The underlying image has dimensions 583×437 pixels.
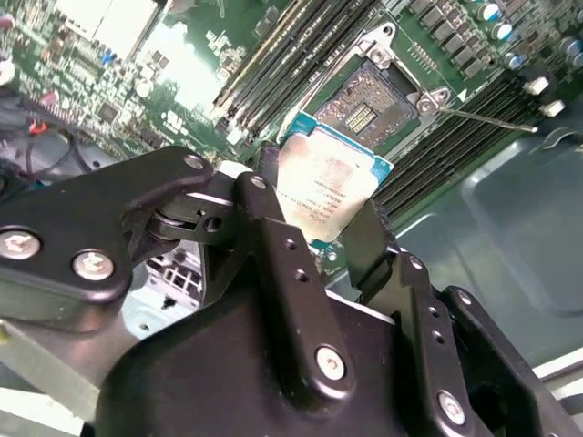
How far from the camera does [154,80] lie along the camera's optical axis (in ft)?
0.770

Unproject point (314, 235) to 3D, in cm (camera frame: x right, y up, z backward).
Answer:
(1.1, -0.9, -16.6)

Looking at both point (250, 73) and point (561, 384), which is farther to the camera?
point (250, 73)

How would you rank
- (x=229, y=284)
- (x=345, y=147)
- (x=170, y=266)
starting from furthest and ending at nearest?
(x=170, y=266) → (x=345, y=147) → (x=229, y=284)

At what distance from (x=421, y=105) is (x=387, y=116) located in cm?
2.2

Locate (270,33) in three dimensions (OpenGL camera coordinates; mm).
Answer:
(-12, 110, -215)

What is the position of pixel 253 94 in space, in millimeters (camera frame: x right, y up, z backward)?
(-24, 79, -234)

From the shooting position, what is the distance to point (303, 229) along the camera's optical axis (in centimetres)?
16.4

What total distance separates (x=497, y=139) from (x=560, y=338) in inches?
5.62

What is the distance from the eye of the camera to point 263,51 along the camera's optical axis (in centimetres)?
22.1

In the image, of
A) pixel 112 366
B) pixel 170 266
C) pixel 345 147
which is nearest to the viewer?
pixel 112 366

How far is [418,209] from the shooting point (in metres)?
0.283

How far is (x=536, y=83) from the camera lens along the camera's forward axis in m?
0.211

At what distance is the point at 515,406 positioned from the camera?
0.281ft

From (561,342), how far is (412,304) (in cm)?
10.7

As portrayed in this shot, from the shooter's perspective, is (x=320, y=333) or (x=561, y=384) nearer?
(x=320, y=333)

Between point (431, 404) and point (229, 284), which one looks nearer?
point (431, 404)

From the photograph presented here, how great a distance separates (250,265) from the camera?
92mm

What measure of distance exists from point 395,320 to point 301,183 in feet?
0.232

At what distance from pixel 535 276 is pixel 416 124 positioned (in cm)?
11.8

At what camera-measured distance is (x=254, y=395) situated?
6.1cm

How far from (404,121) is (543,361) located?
0.158 m

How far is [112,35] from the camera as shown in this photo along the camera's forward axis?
21.2 centimetres
